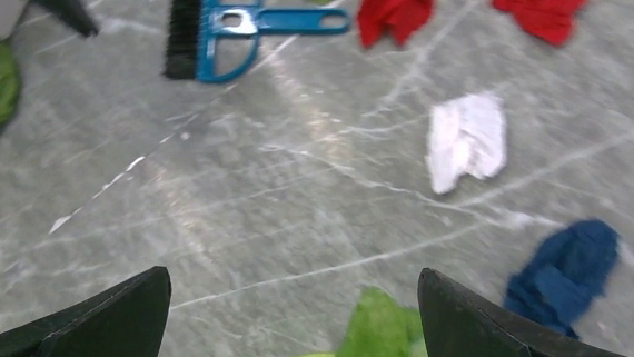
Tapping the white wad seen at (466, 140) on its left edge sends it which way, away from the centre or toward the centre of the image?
Away from the centre.
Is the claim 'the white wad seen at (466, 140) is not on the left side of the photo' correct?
Yes.
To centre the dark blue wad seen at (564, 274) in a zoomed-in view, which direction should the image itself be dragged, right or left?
Left.
